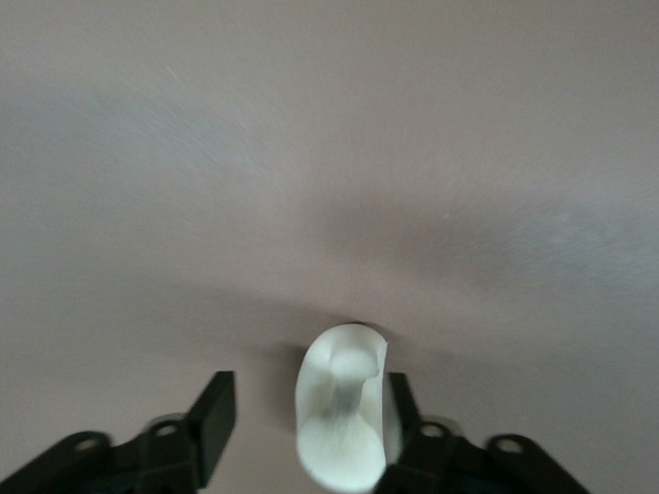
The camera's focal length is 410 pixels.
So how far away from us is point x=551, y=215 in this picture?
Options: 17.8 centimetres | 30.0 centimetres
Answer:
17.8 centimetres
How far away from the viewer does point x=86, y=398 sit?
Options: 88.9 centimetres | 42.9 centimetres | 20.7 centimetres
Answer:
20.7 centimetres
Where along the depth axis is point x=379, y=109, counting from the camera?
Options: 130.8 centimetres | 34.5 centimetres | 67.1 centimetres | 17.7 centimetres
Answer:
17.7 centimetres
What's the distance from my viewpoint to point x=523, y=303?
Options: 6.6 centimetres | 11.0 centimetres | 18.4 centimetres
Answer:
18.4 centimetres
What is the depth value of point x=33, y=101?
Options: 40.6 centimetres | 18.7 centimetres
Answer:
18.7 centimetres
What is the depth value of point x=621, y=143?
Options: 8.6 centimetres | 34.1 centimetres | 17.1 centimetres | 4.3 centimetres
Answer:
17.1 centimetres
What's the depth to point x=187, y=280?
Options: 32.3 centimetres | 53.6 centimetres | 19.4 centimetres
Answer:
19.4 centimetres
